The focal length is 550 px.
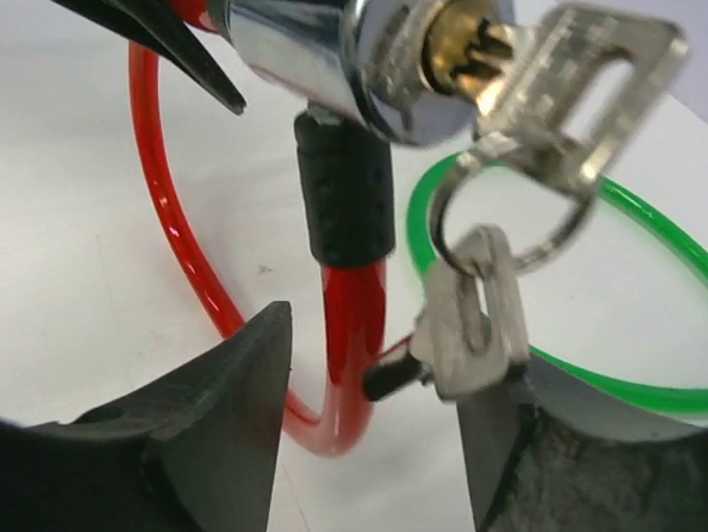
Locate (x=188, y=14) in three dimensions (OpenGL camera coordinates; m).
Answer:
(-0.042, 0.063, -0.136)

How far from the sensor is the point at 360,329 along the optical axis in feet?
0.369

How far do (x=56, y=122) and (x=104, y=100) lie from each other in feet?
0.112

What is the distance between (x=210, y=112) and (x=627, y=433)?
34.6cm

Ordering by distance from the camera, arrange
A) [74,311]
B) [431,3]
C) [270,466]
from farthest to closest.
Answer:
[74,311], [270,466], [431,3]

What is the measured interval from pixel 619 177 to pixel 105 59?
14.91 inches

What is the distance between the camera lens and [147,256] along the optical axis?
28.1 cm

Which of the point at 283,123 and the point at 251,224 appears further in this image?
the point at 283,123

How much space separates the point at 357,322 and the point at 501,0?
0.066m

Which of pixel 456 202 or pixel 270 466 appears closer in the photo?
pixel 270 466

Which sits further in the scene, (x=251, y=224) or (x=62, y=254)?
(x=251, y=224)

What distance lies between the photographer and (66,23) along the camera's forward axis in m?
0.397

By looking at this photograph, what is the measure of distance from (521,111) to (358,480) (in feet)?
0.649

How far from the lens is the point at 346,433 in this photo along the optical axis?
0.139 m

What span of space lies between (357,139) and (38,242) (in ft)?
0.807

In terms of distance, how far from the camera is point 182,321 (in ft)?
0.856

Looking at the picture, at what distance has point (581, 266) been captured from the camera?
1.086ft

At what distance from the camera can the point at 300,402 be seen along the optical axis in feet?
0.750

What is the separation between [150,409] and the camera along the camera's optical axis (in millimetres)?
77

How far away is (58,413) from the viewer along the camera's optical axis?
0.738 feet

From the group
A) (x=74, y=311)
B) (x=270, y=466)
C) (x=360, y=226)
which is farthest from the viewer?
(x=74, y=311)

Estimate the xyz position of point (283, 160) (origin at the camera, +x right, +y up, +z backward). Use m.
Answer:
(-0.044, 0.067, -0.345)

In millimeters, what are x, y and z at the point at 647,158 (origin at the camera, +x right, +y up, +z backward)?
(232, 85, -421)
